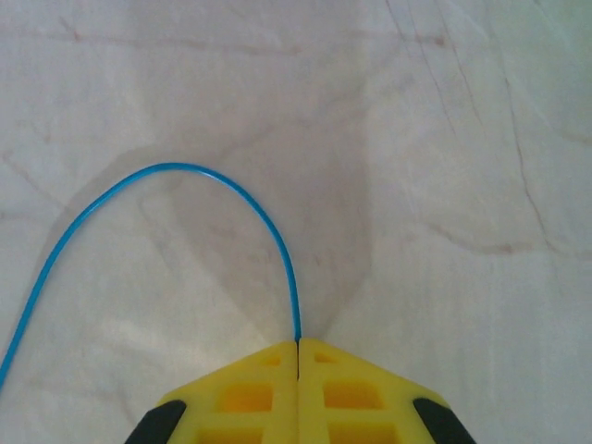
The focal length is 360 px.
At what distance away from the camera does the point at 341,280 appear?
0.094 m

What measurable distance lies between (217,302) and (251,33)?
0.234 feet

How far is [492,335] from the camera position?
0.091 m

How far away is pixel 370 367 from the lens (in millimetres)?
75

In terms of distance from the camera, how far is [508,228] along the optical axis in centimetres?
9.0

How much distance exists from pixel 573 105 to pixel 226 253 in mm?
93

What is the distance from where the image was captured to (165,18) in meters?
0.095

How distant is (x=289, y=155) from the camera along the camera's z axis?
0.094 meters

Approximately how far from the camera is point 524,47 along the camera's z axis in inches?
3.42

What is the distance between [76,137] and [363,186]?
0.079 metres

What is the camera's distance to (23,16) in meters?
0.099

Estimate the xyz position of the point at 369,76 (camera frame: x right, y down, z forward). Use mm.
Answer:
(20, -37, 91)

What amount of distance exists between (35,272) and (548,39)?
148 millimetres

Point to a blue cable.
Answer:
[234,186]

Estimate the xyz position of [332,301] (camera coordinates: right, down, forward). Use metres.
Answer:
(0.011, 0.020, 0.095)
